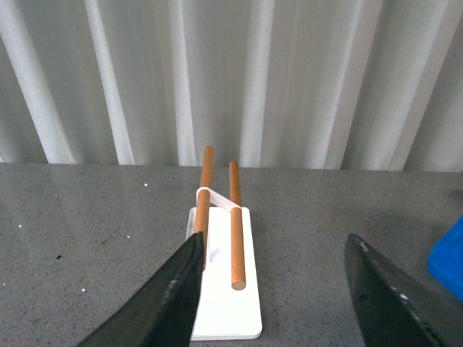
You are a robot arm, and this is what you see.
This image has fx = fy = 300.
1. How far does the towel @ (458, 259) sit to either side of the jaws? Report lengths in inches.
right by 10.4 in
2. Tell me how much farther the gripper must advance to line up with the towel @ (458, 259). Report lengths in inches.
8.0 in
